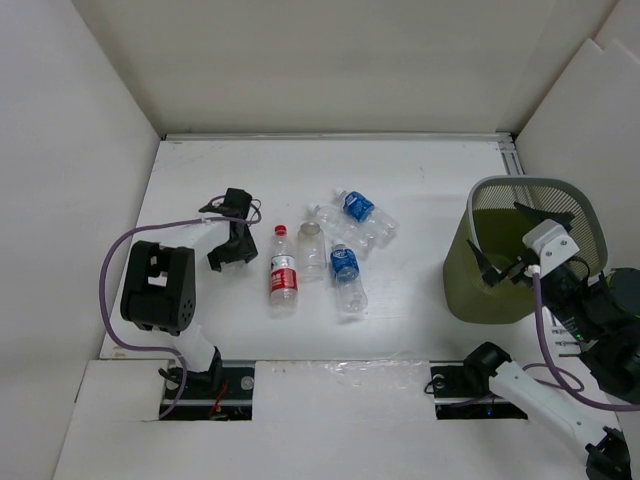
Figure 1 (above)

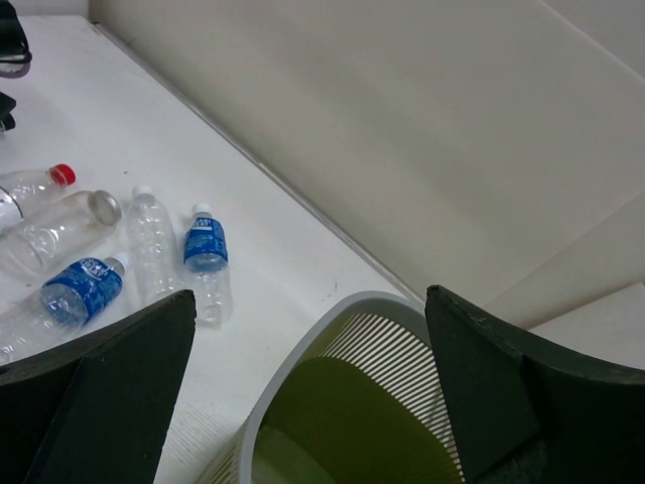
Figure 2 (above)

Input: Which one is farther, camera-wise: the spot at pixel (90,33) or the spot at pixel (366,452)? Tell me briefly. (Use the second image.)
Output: The spot at pixel (90,33), by depth.
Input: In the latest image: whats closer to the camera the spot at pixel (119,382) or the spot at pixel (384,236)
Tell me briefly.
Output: Looks like the spot at pixel (119,382).
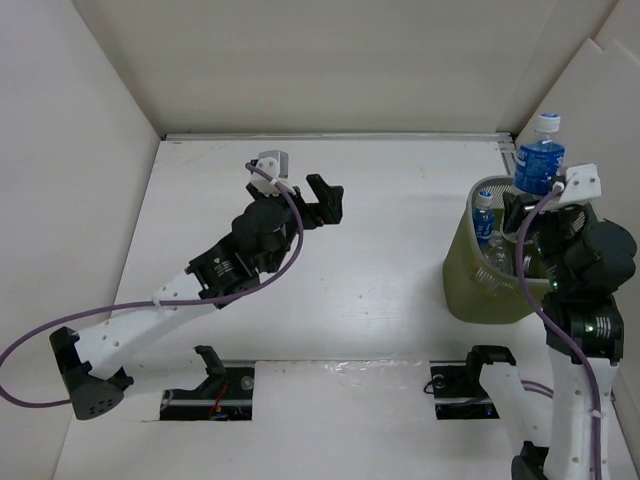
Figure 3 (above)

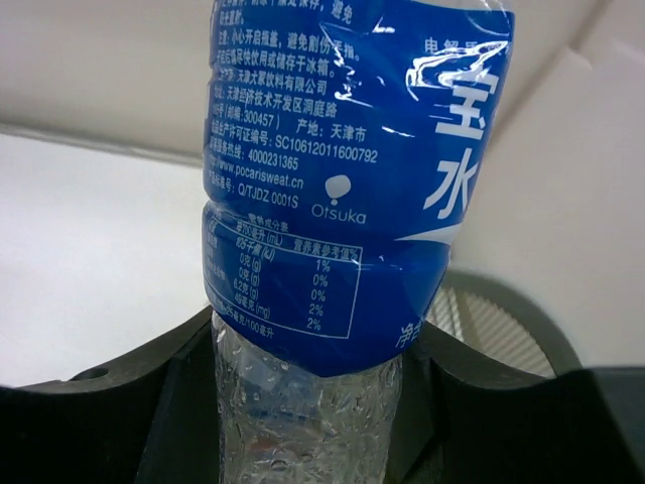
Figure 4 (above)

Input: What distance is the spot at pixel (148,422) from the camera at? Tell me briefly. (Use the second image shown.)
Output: Approximately 10.8 centimeters.
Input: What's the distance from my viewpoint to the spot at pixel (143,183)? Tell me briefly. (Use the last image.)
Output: Maybe 70.9 centimeters.
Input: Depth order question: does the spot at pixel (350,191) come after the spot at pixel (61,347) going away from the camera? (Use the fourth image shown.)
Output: no
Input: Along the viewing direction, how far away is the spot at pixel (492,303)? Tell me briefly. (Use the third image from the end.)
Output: Around 83.1 centimeters.
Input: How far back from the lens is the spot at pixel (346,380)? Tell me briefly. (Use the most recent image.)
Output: Somewhere near 9.2 centimeters.
